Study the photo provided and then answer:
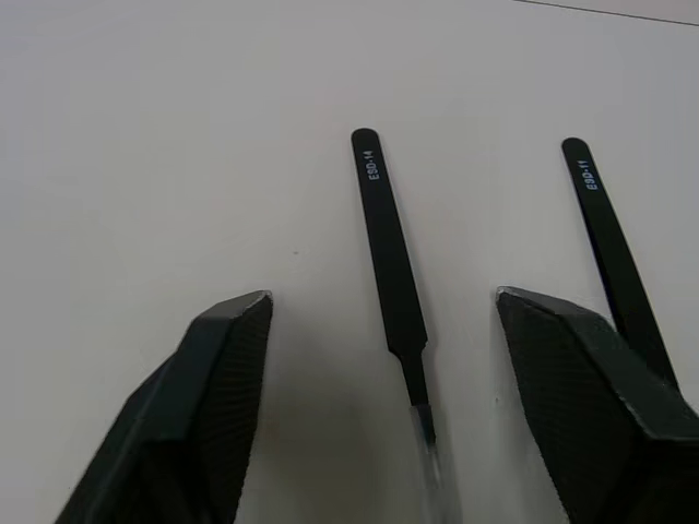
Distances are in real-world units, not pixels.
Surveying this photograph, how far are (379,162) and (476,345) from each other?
0.06 meters

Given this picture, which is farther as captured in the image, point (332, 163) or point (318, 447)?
point (332, 163)

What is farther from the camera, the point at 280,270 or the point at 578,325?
the point at 280,270

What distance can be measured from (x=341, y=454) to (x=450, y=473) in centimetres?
2.2

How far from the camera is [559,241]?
115 millimetres

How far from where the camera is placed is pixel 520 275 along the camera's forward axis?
0.359 ft

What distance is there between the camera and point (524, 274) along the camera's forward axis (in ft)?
0.36

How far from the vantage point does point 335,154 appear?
13.3cm

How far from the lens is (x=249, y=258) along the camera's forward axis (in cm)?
11.2

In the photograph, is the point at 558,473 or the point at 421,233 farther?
the point at 421,233

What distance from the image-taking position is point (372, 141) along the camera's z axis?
134 millimetres

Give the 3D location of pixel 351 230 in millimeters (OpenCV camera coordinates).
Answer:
(1, -8, 117)

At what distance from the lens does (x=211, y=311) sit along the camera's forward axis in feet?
0.25

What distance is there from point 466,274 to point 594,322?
0.04 m

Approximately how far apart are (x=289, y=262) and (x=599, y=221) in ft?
0.28

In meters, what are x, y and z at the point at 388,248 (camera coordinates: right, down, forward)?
(0.010, -0.003, 0.112)

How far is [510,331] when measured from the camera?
97mm

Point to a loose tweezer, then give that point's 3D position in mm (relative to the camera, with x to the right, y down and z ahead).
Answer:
(390, 274), at (10, 3, 108)
